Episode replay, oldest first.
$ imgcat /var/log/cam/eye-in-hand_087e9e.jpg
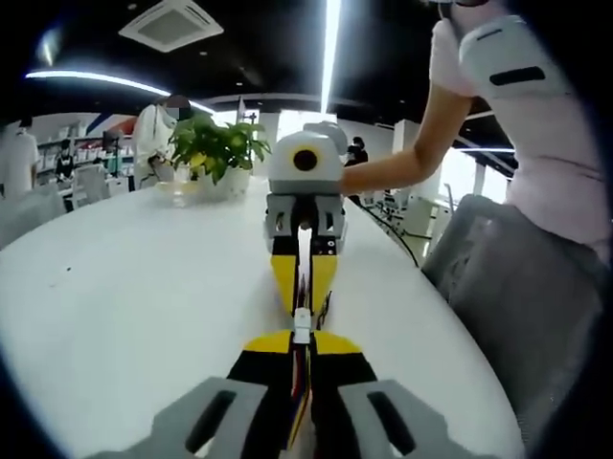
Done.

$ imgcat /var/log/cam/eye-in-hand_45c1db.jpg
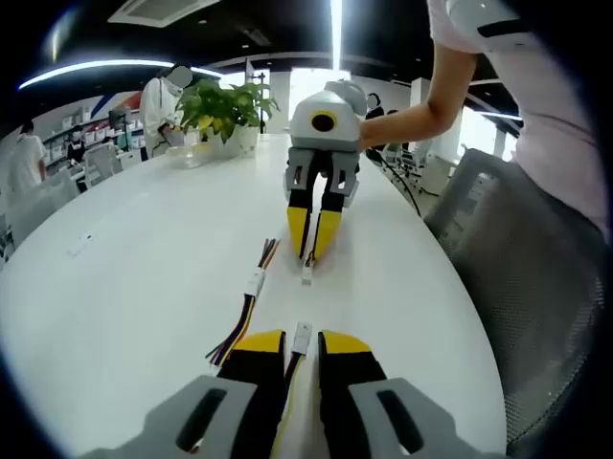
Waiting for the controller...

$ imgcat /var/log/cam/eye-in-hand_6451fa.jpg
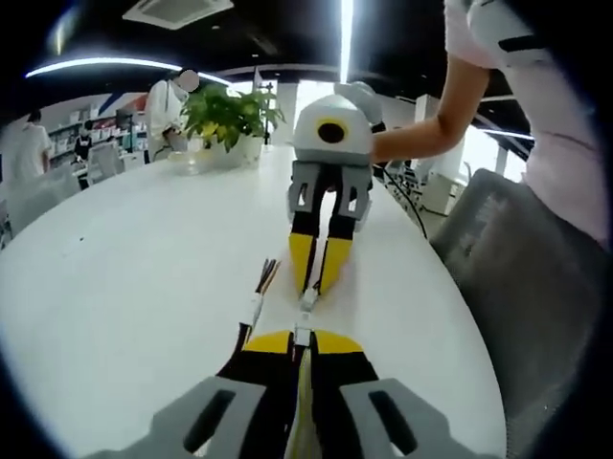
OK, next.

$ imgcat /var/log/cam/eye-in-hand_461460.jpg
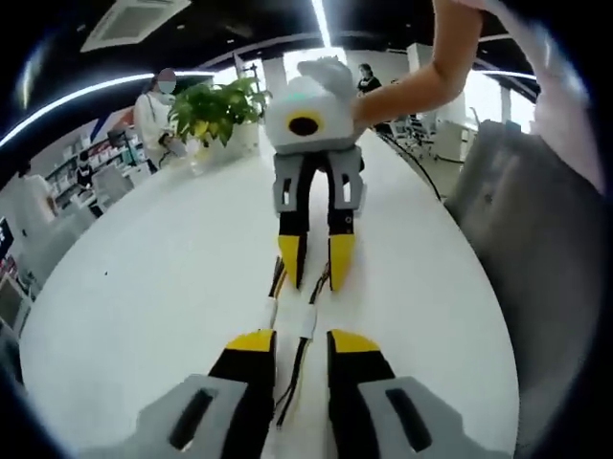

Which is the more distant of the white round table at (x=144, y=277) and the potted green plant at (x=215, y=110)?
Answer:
My answer is the potted green plant.
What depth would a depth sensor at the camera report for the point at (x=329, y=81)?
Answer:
About 12.2 centimeters.
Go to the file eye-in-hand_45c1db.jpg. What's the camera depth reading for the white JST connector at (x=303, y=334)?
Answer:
Around 13.9 centimeters.
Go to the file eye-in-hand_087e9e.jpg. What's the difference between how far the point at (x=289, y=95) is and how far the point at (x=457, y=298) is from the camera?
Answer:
Close to 369.8 centimeters.
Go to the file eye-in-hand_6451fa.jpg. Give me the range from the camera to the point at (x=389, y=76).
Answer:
Looks like 324.6 centimeters.
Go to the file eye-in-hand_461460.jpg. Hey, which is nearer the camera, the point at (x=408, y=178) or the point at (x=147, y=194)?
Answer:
It's the point at (x=408, y=178).
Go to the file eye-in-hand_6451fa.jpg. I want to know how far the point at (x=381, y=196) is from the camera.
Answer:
About 53.9 centimeters.
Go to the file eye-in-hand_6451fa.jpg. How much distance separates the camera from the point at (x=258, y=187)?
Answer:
I'd estimate 48.0 centimeters.
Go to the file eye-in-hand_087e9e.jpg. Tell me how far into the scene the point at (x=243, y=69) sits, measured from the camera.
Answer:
That's 285.0 centimeters.
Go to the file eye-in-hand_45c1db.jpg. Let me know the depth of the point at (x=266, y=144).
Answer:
Close to 103.5 centimeters.
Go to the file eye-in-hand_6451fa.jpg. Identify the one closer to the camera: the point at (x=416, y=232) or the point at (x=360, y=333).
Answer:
the point at (x=360, y=333)
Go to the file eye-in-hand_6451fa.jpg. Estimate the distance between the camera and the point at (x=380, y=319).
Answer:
16.5 centimeters.
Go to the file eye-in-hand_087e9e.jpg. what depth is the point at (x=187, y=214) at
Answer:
I'd say 49.2 centimeters.
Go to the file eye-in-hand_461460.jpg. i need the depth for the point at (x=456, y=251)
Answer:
20.0 centimeters.
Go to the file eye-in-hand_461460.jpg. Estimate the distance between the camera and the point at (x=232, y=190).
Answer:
Maybe 42.3 centimeters.
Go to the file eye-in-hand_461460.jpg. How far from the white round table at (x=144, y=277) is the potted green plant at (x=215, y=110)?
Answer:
53.1 centimeters
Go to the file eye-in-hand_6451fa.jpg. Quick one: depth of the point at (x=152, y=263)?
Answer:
The depth is 18.9 centimeters.
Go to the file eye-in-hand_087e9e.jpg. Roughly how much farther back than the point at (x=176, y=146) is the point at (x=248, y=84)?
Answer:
It's 292.9 centimeters deeper.
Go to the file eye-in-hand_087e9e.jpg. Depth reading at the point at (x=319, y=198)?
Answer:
Looks like 21.6 centimeters.
